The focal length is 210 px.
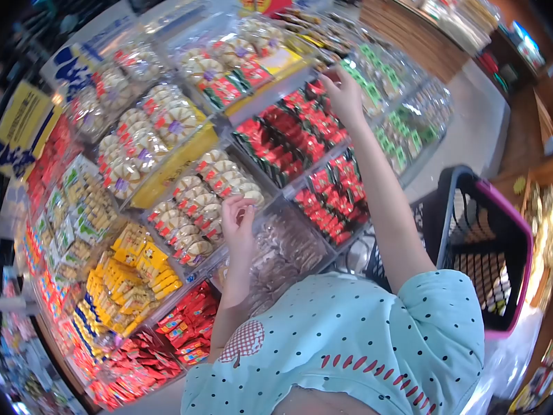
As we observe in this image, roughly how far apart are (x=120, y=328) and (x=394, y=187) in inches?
28.44

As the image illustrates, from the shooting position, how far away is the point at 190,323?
552 millimetres

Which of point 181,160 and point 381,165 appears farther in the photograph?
point 181,160

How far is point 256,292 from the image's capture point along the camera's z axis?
0.531 metres

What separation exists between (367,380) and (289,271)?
0.412 m

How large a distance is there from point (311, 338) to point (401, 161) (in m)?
0.639

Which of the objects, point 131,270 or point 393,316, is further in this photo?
point 131,270

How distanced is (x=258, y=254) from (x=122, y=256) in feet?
1.166

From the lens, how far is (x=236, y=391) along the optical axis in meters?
0.174

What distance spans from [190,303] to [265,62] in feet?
2.326

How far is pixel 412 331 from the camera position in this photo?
14.3 centimetres

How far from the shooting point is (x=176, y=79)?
0.419 meters

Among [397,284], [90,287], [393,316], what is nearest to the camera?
[393,316]

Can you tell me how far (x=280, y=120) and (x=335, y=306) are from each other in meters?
0.430

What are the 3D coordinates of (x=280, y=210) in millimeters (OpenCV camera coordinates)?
(11, 8, 557)

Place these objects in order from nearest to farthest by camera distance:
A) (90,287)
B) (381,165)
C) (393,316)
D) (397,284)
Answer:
(393,316) → (397,284) → (381,165) → (90,287)

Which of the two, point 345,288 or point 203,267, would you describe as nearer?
point 345,288

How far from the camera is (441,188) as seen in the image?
38.5cm

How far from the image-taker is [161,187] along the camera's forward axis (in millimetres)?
477

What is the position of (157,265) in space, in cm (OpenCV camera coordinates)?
(-27.5, 13.1, 42.6)

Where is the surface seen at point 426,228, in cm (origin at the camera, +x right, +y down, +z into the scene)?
(36.2, 4.8, 42.3)

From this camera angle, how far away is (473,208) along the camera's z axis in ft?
1.406

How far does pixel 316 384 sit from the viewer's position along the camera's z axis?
5.77 inches
